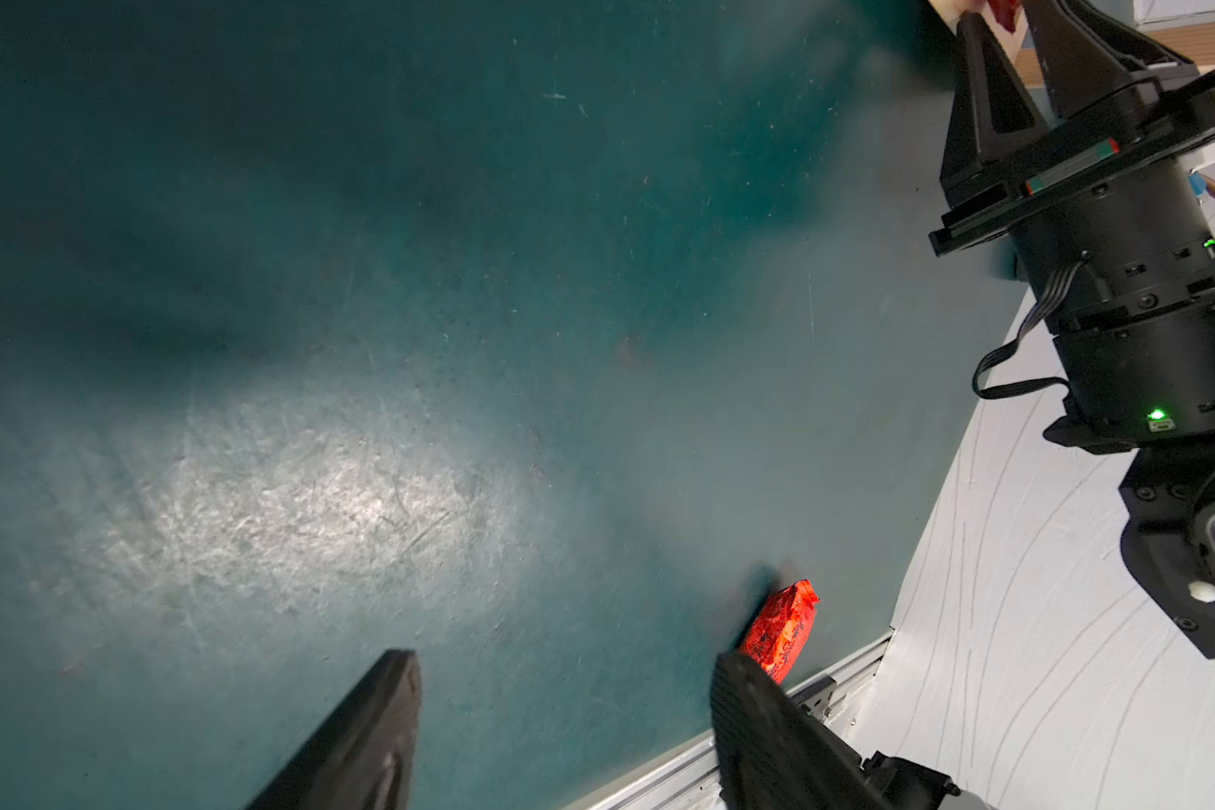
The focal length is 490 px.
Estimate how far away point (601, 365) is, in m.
0.202
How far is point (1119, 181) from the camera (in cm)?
18.6
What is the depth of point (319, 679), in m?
0.168
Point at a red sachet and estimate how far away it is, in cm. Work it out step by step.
Pixel: (777, 635)
Endpoints: (759, 613), (806, 639)
Apparent span = sqrt((806 - 759)**2 + (639 - 613)**2) = 54 px
Actual span ~ 4.2 cm
Distance = focal length * actual span / apparent span = 490 * 4.2 / 54 = 38.1 cm
